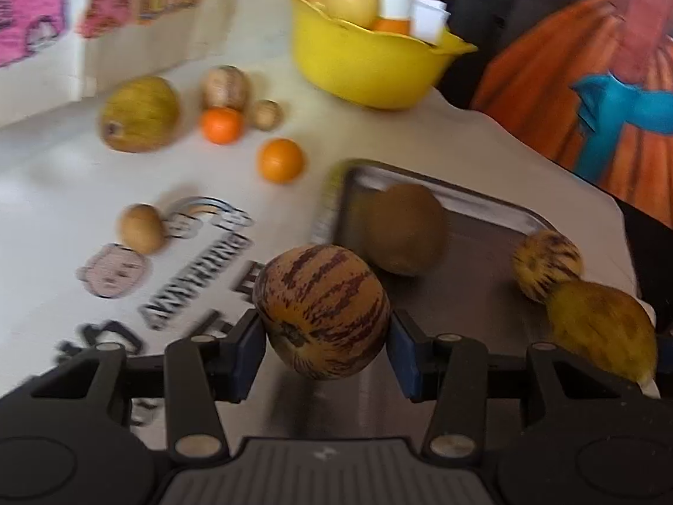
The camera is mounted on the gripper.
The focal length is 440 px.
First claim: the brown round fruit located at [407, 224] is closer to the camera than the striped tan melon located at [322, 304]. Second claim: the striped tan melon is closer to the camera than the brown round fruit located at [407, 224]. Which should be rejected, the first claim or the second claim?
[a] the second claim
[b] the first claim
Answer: b
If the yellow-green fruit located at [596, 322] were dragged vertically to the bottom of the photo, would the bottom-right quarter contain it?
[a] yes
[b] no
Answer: a
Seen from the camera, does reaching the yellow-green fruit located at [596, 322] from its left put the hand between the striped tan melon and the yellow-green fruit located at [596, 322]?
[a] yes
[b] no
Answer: a
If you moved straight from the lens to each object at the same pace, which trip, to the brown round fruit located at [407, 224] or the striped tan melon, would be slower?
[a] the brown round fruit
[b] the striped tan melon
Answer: a
